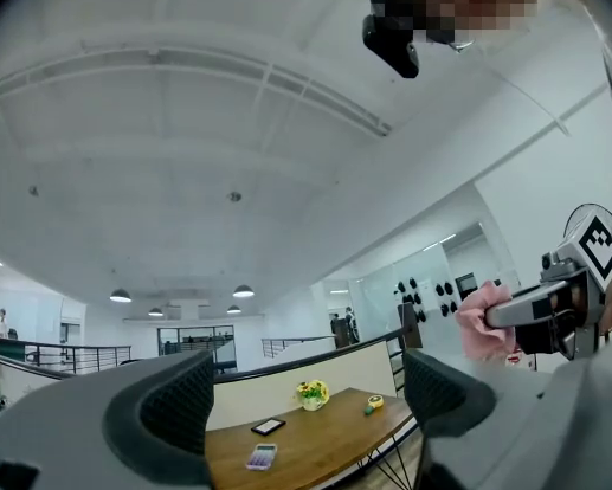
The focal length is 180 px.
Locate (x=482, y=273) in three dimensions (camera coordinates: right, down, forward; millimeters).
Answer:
(3682, 509, 2734)

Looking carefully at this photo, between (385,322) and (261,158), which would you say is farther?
(385,322)

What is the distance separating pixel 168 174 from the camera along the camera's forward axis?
7.846 feet

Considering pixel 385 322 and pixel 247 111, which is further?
pixel 385 322

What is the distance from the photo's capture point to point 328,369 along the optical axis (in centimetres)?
105.7

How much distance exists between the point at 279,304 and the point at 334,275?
205.1 cm

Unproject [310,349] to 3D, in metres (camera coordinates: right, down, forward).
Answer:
(0.063, 1.667, 2.550)

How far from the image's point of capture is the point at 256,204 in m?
3.34

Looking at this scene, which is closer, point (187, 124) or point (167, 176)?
point (187, 124)

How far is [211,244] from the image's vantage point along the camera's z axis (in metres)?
3.98

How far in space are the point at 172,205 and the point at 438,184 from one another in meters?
4.02

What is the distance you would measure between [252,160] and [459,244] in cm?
446.2

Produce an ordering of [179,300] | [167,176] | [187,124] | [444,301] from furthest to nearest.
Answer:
[179,300]
[444,301]
[167,176]
[187,124]

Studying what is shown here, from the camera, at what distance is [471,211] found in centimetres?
230.7

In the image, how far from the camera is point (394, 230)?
6.619 ft

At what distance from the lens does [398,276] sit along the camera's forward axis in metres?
3.87

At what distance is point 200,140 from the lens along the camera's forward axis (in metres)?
2.13

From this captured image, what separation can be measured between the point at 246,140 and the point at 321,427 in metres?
3.05

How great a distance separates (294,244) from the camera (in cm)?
419.5

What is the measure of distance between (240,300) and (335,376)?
18.705 feet

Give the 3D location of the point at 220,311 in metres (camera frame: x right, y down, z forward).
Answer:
(-3.099, 2.349, 5.828)

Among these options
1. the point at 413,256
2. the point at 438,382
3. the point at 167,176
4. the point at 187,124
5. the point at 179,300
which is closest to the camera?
the point at 438,382

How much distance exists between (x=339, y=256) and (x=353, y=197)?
0.95m
